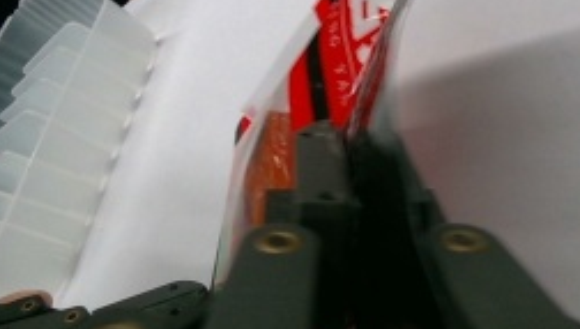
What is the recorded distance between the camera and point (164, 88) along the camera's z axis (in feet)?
1.128

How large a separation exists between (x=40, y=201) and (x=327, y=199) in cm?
27.4

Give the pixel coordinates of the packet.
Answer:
(357, 24)

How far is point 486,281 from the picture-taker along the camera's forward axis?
64mm

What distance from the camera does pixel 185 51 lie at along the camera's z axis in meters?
0.345

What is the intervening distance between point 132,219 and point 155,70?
131 mm

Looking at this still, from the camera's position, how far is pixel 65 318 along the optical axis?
18.4cm

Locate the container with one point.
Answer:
(24, 159)

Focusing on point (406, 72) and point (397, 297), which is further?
point (406, 72)

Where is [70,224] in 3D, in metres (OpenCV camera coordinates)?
(-0.138, 0.038, 0.324)

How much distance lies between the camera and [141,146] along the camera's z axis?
12.97 inches

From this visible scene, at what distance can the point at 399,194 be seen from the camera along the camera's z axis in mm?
83

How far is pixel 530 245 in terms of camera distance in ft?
0.364

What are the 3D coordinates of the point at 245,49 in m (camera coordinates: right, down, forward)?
(-0.024, -0.063, 0.275)

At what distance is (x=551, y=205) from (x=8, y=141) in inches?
16.17

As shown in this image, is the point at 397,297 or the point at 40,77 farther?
the point at 40,77

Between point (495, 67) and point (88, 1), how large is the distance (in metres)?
0.331

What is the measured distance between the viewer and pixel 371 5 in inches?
4.20

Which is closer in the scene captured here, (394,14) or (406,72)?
(394,14)
